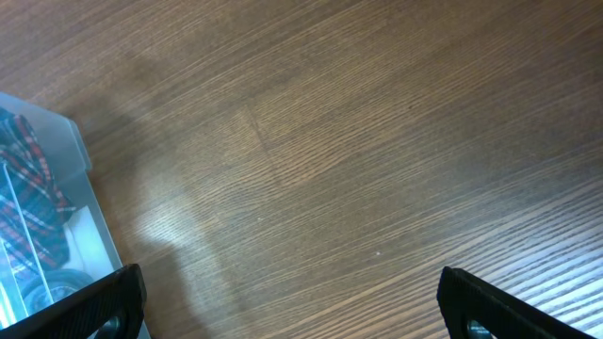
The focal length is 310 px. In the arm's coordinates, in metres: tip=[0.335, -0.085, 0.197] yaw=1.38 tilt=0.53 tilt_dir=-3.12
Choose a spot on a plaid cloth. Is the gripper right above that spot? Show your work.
Plaid cloth: pixel (47, 208)
Spot straight below the gripper: (325, 222)
Offset right in the picture ≈ -0.249 m
Offset up in the picture ≈ 0.012 m
Picture right, in the arm's axes = (cos(yaw), sin(yaw)) = (cos(1.38), sin(1.38)) = (0.190, 0.982)
Picture up, in the arm's axes = (-sin(yaw), cos(yaw)) = (-0.982, 0.190)
Move = offset right × picture right + offset up × picture up = -0.249 × (0.190, 0.982) + 0.012 × (-0.982, 0.190) = (-0.059, -0.242) m
Goal = tip + move = (0.335, -0.085) + (-0.059, -0.242) = (0.276, -0.327) m
Length of the move = √((-0.059)² + (-0.242)²) = 0.249 m
Lined up (within 0.02 m)? 0.249 ≥ 0.02, so no
